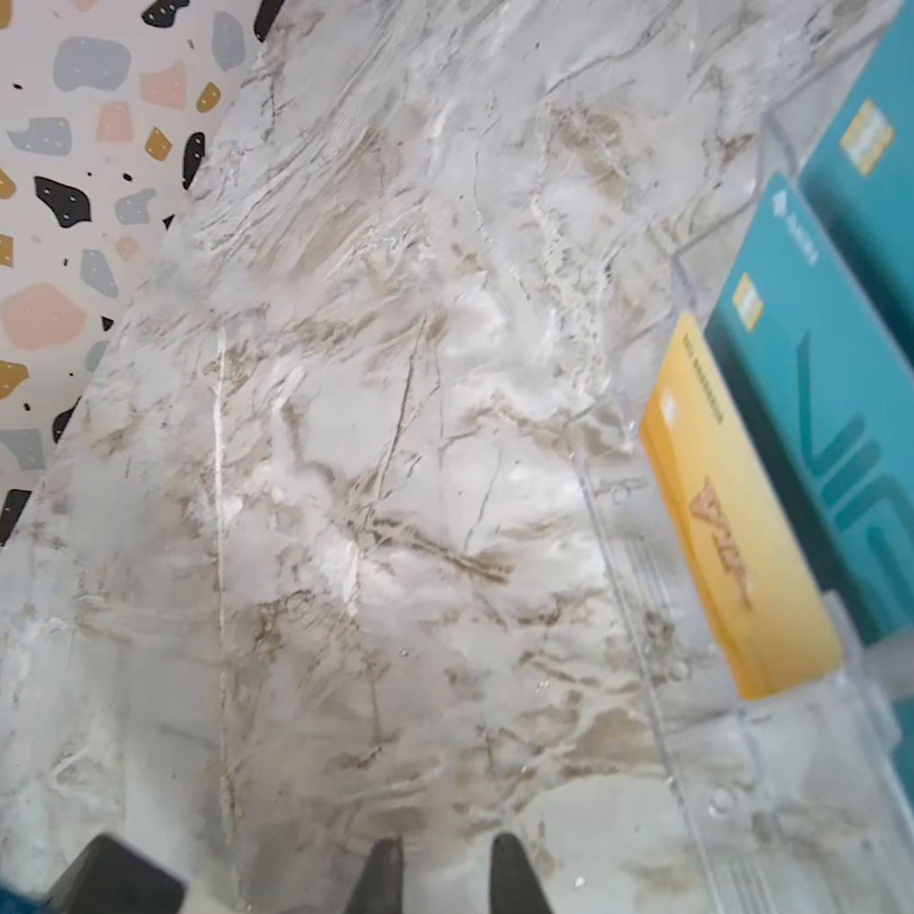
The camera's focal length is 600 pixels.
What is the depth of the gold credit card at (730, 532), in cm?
14.6
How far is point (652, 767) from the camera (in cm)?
19.0
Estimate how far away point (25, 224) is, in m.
0.489
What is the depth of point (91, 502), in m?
0.442
